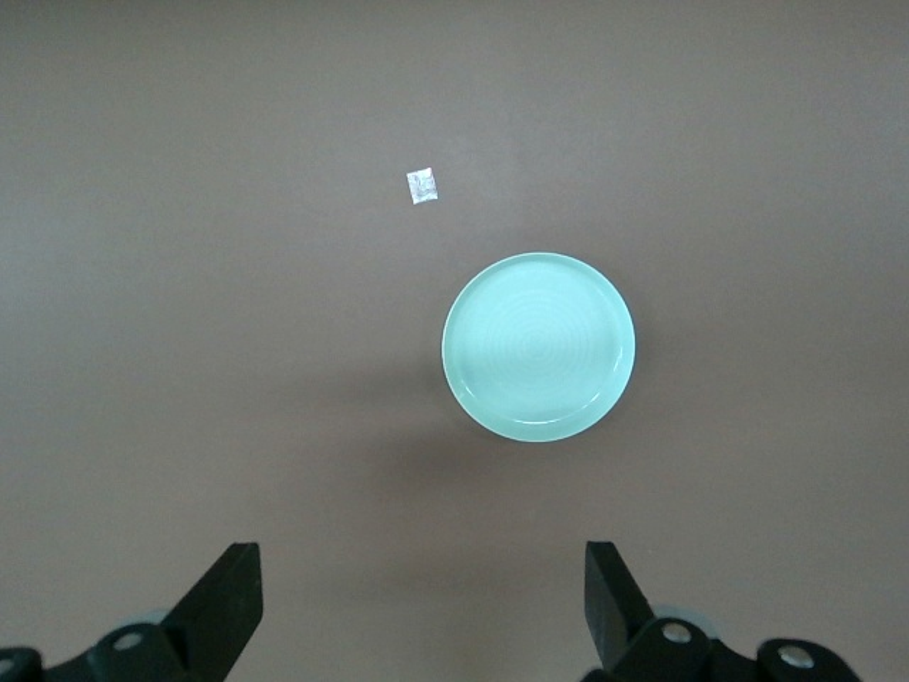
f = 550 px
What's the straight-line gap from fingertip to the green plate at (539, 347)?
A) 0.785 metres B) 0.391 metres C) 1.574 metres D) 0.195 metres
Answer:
B) 0.391 metres
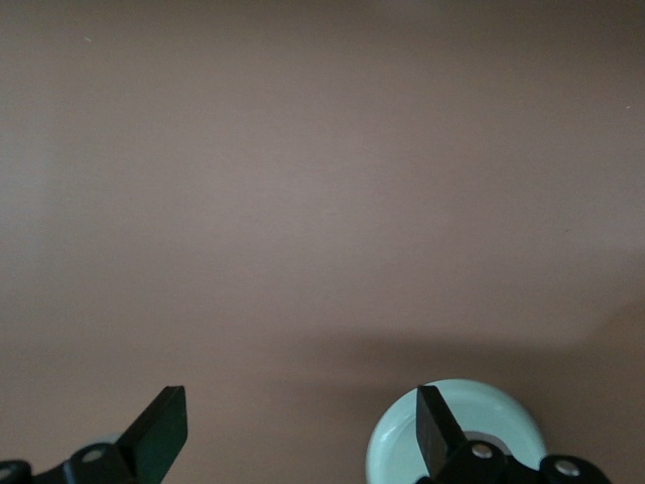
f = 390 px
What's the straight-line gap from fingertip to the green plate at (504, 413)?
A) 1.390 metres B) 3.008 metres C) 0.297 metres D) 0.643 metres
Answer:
C) 0.297 metres
